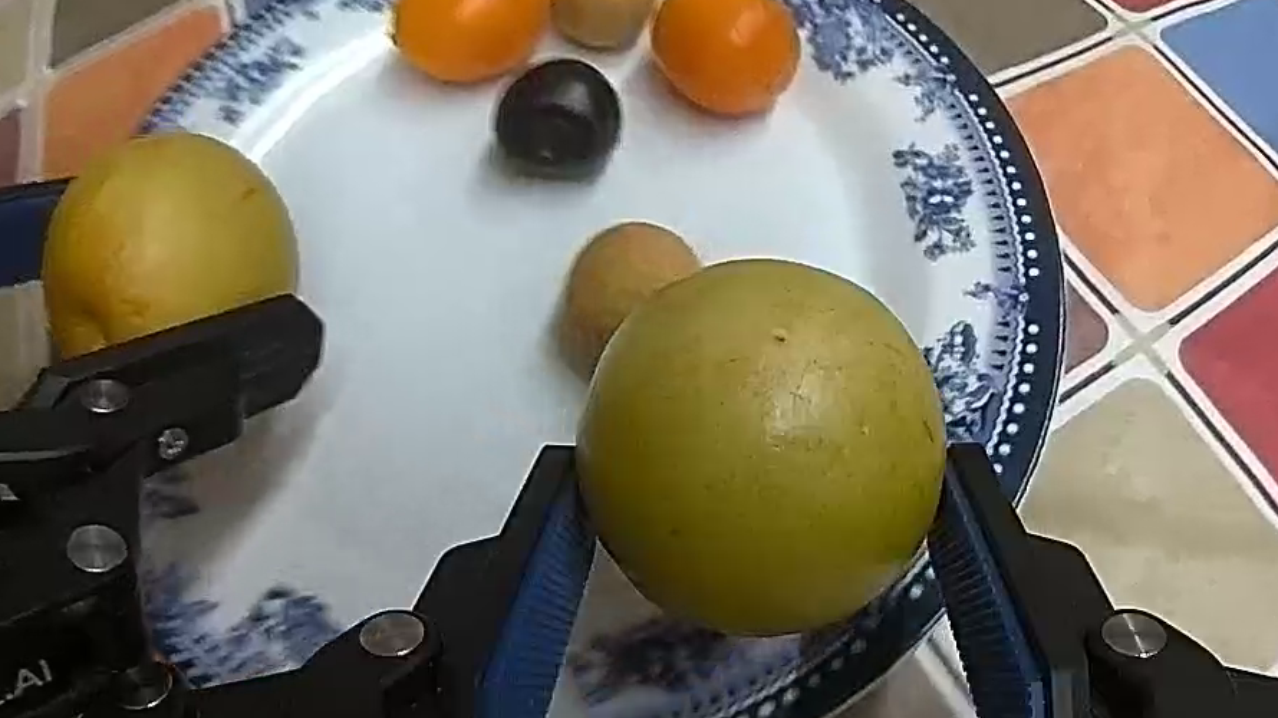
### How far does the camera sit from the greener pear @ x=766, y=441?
The camera is separated from the greener pear @ x=766, y=441 by 9.7 cm.

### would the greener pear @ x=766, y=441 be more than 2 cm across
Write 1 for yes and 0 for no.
1

